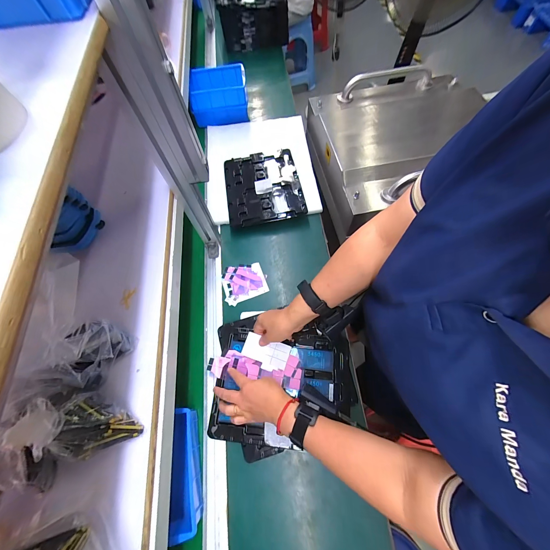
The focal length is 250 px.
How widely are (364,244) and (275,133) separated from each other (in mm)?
731

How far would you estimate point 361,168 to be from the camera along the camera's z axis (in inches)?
26.85

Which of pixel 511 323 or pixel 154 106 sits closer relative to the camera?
pixel 511 323

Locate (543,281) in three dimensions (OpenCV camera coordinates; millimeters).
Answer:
(186, 4, 175)

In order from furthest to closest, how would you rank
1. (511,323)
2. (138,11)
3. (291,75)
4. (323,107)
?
(291,75), (323,107), (138,11), (511,323)

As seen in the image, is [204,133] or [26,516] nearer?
[26,516]

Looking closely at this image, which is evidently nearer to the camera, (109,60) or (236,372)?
(109,60)

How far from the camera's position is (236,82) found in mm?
881

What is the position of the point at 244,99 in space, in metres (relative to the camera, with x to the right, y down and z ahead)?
(-0.105, -0.601, 0.862)

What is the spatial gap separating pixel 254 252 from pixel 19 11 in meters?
0.536

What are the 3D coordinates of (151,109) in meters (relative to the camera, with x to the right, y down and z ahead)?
(-0.177, -0.237, 0.361)

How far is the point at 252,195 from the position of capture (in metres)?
0.753

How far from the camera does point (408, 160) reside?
0.684 meters

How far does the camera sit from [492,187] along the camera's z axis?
0.210 metres

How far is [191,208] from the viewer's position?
22.16 inches

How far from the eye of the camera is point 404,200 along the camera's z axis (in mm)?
339

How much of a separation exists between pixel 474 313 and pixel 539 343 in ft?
0.175

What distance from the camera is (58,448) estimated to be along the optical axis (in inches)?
11.01

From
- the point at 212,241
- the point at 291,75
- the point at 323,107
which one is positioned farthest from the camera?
the point at 291,75

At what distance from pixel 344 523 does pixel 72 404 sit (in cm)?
49.7

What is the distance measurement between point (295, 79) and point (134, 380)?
8.149 ft

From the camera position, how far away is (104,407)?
0.321m

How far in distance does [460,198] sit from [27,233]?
34.0 cm
